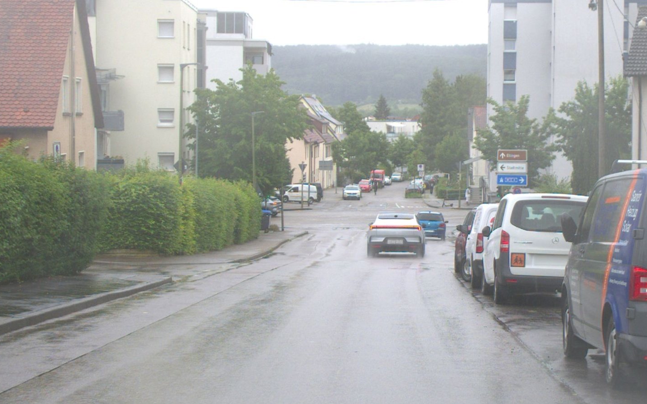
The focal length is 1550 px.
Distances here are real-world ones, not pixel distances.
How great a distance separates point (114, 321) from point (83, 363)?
6041mm

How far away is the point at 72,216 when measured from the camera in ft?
97.4

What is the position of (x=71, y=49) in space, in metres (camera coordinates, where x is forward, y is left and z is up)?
(51.14, 8.28, 4.97)

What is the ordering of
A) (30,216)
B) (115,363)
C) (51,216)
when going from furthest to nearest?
1. (51,216)
2. (30,216)
3. (115,363)

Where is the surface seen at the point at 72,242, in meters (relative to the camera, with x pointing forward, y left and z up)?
(30.90, 4.99, -0.80)

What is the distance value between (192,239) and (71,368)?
1342 inches

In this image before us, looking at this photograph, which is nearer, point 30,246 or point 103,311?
point 103,311

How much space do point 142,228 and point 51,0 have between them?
10049 mm

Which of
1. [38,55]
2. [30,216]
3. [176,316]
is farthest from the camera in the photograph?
[38,55]

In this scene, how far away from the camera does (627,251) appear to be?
1329 centimetres

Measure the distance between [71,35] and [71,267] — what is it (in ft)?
71.0

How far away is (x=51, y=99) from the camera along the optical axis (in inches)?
1954

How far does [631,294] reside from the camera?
13.0 meters

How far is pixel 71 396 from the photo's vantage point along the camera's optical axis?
491 inches

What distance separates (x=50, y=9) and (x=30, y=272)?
26.0 meters

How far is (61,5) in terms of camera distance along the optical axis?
52368 mm

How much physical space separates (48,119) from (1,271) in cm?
2442

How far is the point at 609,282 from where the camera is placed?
12.4m

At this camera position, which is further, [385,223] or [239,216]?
[239,216]

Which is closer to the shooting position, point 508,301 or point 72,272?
point 508,301

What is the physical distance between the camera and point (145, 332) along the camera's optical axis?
19.8 metres

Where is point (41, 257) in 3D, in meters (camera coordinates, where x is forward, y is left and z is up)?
(28.14, 5.11, -1.00)

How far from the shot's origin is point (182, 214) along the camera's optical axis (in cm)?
4779
